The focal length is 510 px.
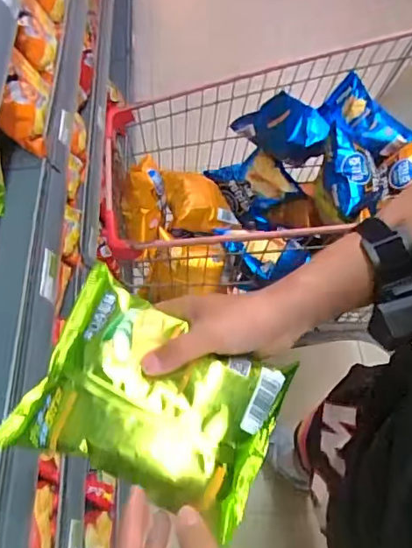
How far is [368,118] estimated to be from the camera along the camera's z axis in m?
0.987

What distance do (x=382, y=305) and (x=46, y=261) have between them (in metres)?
0.519

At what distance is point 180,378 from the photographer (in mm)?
400

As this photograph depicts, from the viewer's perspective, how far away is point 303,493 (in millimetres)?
1217

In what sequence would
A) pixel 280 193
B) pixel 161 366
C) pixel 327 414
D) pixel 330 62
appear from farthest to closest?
1. pixel 280 193
2. pixel 330 62
3. pixel 327 414
4. pixel 161 366

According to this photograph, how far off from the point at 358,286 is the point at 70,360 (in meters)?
0.243

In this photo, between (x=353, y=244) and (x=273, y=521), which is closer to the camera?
(x=353, y=244)

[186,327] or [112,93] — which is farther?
[112,93]

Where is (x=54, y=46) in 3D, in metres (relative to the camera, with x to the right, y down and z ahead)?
(-0.282, -0.425, 0.941)

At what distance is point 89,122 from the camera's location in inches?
52.04

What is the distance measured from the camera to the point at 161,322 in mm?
426

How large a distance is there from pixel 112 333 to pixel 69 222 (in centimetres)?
70.7

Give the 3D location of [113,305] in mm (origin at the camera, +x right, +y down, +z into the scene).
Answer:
(-75, 26, 416)

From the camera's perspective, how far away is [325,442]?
0.654 m

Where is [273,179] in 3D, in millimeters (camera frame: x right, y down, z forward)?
(142, -197, 1072)

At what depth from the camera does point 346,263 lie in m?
0.413

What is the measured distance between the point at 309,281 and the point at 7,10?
506 millimetres

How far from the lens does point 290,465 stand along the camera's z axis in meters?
1.189

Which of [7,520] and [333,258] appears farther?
[7,520]

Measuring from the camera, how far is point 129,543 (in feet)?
1.118

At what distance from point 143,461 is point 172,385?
59 millimetres

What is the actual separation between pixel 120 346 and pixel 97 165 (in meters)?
1.064

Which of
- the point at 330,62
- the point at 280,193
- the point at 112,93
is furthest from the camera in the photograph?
the point at 112,93
